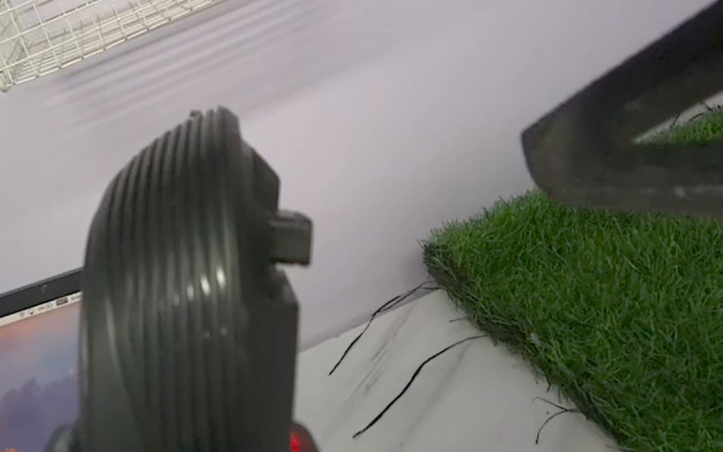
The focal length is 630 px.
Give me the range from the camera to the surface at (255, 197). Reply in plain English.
The camera is separated from the surface at (255, 197) by 8.1 centimeters.
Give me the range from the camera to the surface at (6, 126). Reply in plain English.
The camera is separated from the surface at (6, 126) by 45.3 centimeters.
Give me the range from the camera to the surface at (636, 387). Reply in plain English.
The camera is separated from the surface at (636, 387) by 46.5 centimeters.
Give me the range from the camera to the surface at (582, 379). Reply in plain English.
The camera is separated from the surface at (582, 379) by 47.8 centimeters.
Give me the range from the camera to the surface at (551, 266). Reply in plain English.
The camera is separated from the surface at (551, 266) by 56.1 centimeters.
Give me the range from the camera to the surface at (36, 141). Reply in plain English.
The camera is separated from the surface at (36, 141) by 46.7 centimeters.
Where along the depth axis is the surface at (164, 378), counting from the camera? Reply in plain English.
The z-distance from the camera to the surface at (164, 378) is 6.9 centimeters.
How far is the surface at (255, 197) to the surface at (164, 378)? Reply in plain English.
The distance from the surface at (255, 197) to the surface at (164, 378) is 2.4 centimeters.
